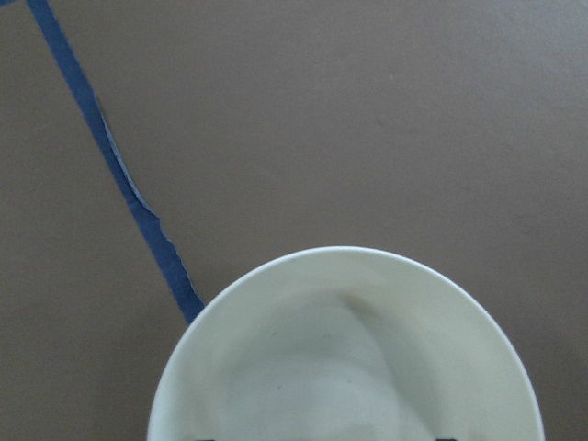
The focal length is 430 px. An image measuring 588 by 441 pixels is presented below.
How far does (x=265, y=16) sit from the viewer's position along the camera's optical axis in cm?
21.9

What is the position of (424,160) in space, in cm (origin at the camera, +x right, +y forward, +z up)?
(6.2, 20.3, 3.0)

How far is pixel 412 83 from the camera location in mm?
214

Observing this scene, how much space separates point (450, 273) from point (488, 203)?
0.038m

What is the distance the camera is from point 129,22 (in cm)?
21.3

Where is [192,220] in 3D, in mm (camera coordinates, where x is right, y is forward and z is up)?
(-45, 190, 1)

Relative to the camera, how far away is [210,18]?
0.216 m

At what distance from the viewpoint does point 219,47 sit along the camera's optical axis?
0.697 ft

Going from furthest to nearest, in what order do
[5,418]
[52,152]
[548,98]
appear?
[548,98], [52,152], [5,418]

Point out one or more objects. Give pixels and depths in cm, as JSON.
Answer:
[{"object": "bowl", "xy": [349, 368], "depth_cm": 18.4}]

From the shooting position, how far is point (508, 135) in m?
0.209

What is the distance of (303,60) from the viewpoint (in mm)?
214

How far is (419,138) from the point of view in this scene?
0.676 ft

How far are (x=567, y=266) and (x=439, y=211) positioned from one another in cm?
6.3

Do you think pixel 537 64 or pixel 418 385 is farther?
pixel 537 64

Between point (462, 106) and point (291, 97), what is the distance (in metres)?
0.085

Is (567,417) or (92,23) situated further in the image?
(92,23)

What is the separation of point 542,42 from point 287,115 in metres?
0.142
